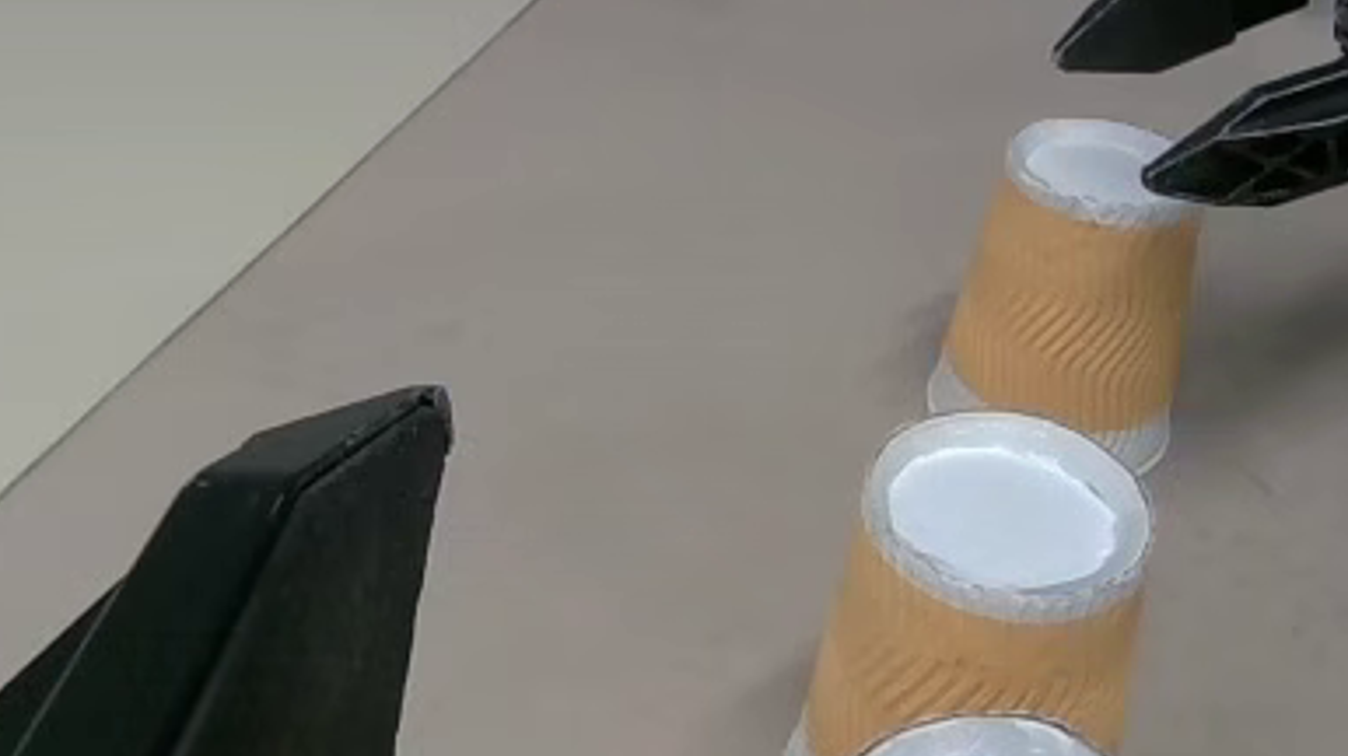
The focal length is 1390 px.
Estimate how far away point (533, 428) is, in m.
0.379
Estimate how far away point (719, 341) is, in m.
0.418
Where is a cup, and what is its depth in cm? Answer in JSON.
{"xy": [1080, 285], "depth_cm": 35.2}
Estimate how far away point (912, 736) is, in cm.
20.0
